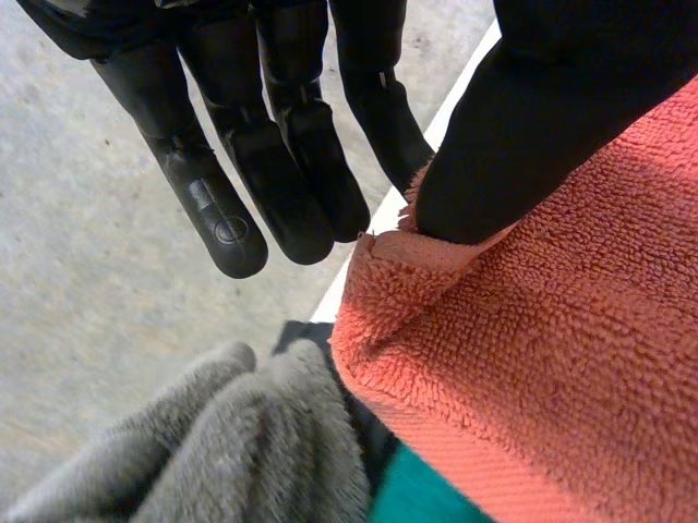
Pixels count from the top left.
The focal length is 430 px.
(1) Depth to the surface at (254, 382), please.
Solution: 17.0cm
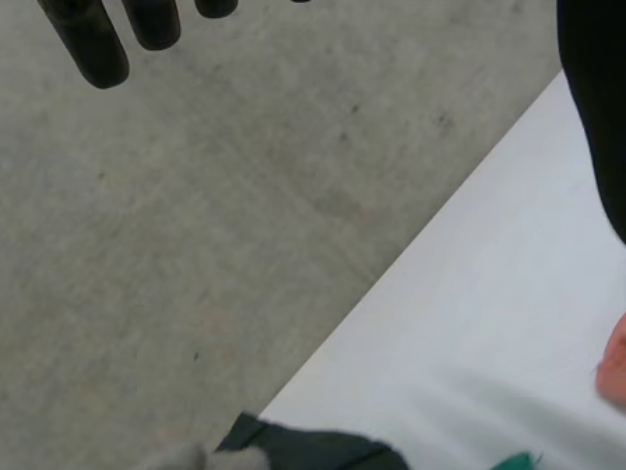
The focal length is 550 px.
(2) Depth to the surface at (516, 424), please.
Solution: 30.2cm
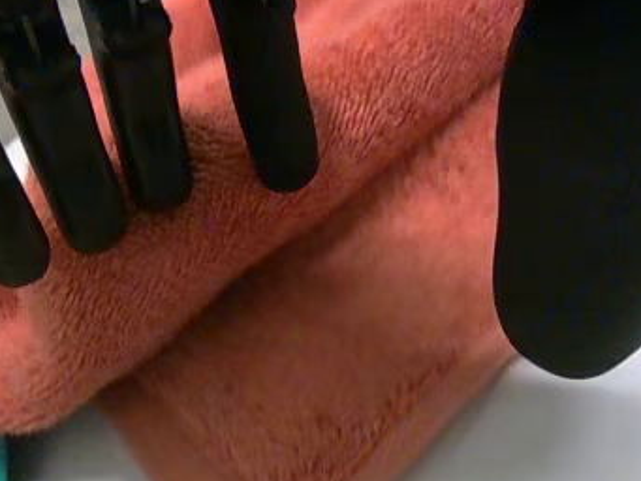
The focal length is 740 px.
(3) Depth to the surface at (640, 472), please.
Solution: 12.9cm
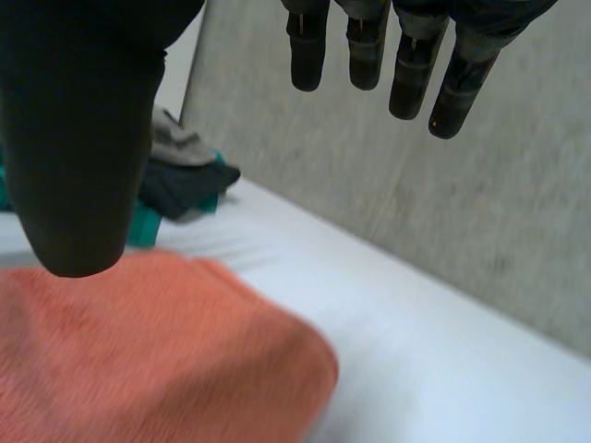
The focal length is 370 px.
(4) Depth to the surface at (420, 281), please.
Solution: 57.8cm
